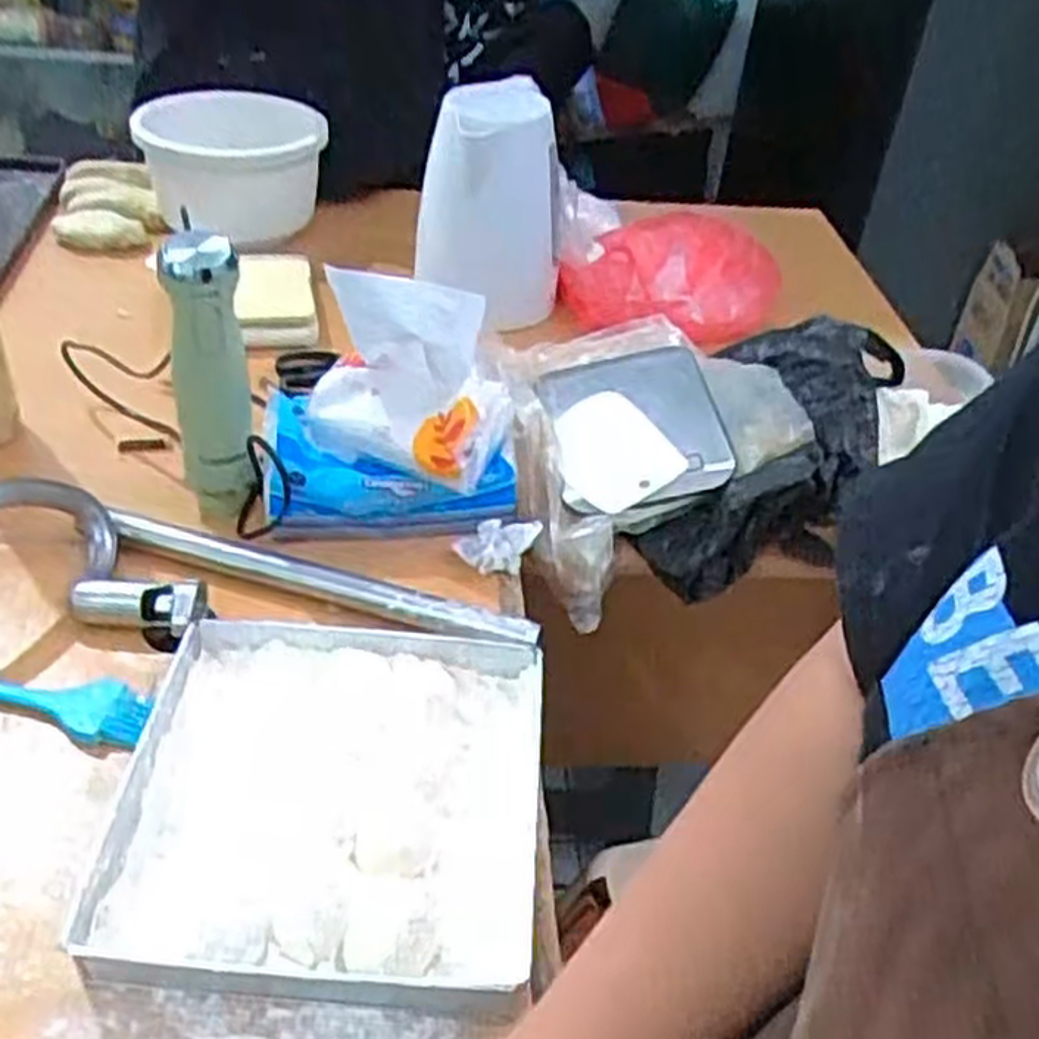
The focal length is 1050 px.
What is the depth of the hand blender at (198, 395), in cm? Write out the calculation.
Opposite edges: (194, 231), (222, 524)
Real size ≈ 20.9 cm
Size in pixels = √((222 - 194)² + (524 - 231)²) = 294 px
Distance = focal length × real size / size in pixels = 1050 × 20.9 / 294 = 74.6 cm
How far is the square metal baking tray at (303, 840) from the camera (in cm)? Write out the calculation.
Opposite edges: (66, 929), (534, 929)
Real size ≈ 26.8 cm
Size in pixels = 534 - 66 = 468 px
Distance = focal length × real size / size in pixels = 1050 × 26.8 / 468 = 60.1 cm
